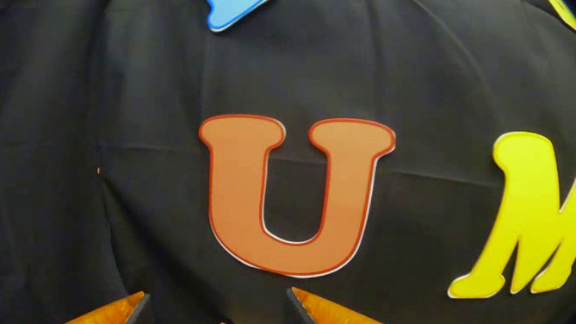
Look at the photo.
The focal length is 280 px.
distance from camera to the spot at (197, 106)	45 cm
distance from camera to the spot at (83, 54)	45 cm
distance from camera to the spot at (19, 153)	37 cm
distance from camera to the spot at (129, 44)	46 cm
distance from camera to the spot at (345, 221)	39 cm
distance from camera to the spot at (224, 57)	43 cm
